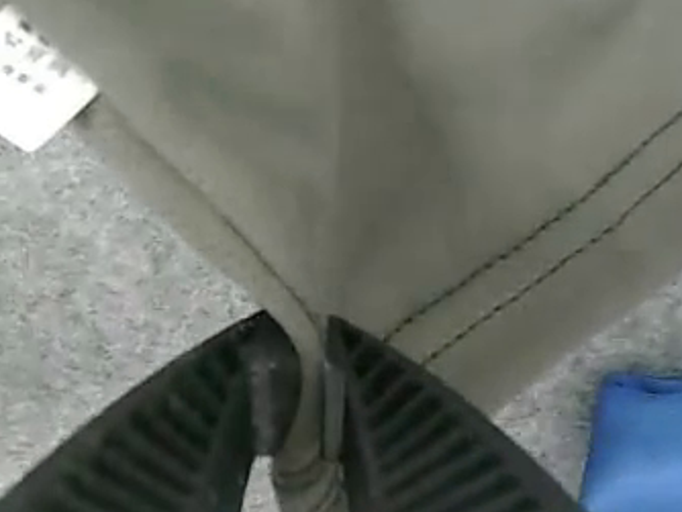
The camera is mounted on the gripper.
Need depth of pixel (542, 13) from the camera.
A: 6.3 in B: 10.0 in
A: 6.3 in
Need depth of pixel (476, 115) from the camera.
A: 11.0 in B: 6.6 in C: 18.1 in
B: 6.6 in
Need depth of pixel (384, 415) from the camera.
A: 2.4 in B: 1.3 in C: 4.4 in
C: 4.4 in
